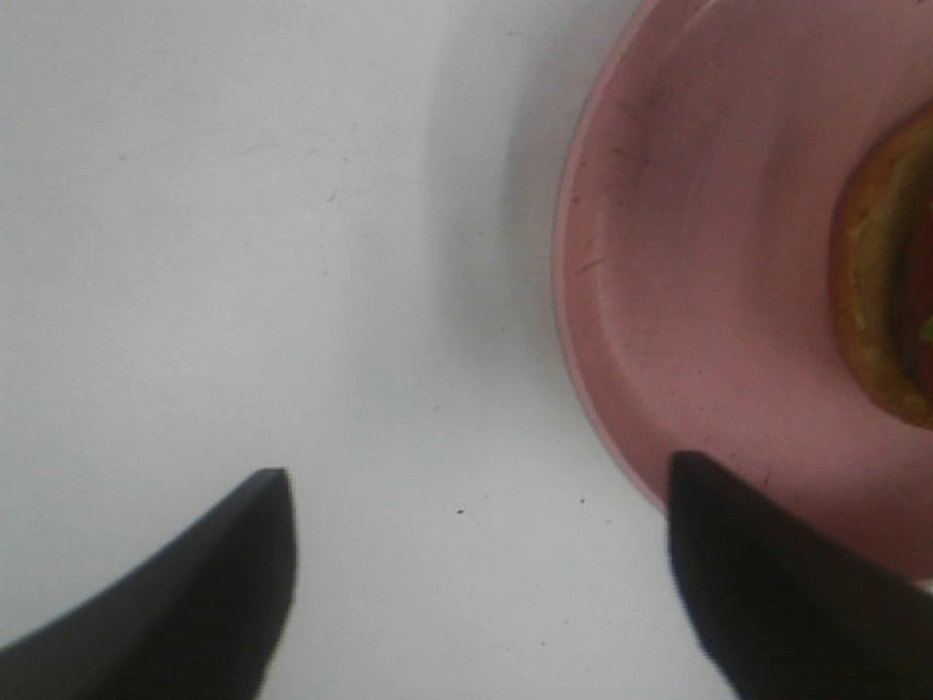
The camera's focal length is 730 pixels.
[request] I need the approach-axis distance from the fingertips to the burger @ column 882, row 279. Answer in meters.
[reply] 0.092
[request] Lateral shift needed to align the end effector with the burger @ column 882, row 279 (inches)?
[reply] right: 4.6
